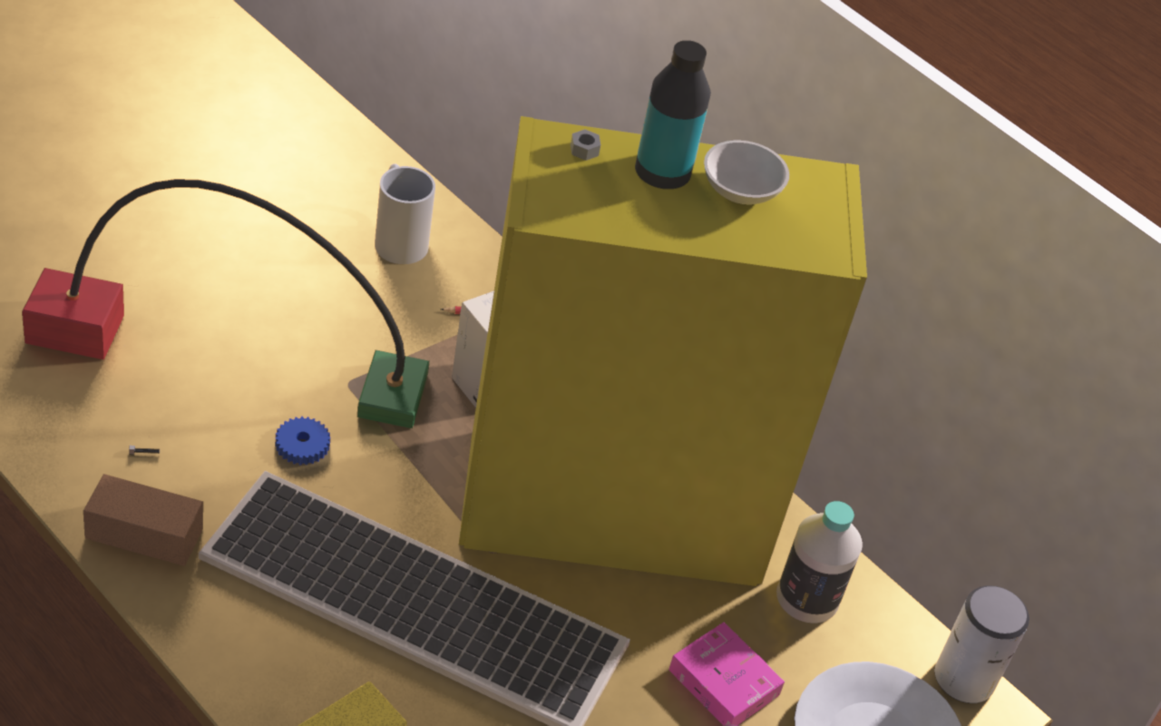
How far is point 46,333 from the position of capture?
2.157m

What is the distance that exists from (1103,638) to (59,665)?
1.495 meters

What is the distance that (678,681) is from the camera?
78.15 inches

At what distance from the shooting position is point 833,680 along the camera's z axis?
6.535ft

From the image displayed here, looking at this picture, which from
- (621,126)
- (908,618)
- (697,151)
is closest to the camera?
(697,151)

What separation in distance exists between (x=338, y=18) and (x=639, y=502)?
1.424 m

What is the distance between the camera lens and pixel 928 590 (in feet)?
8.656

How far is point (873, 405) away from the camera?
2.562 m

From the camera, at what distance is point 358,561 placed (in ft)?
6.599

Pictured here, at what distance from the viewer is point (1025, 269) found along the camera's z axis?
225.9 centimetres

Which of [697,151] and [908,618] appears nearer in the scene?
[697,151]

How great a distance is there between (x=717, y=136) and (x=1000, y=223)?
1.505 feet

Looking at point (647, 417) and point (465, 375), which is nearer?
point (647, 417)

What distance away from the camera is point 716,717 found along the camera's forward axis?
77.11 inches

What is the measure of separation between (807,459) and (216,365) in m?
0.907

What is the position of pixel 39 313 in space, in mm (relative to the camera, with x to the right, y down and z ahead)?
(-596, -54, 2138)

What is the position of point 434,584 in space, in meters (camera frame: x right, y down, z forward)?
(-0.151, 0.229, 2.006)
